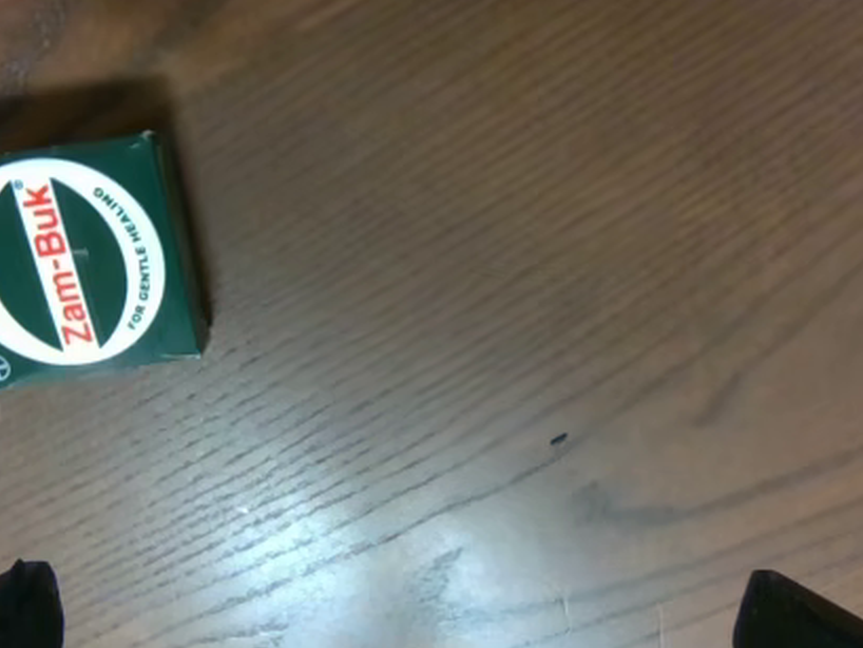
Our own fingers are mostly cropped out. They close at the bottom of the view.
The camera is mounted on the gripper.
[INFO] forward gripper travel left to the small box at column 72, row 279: 10.4 centimeters
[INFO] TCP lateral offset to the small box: left 8.7 centimeters
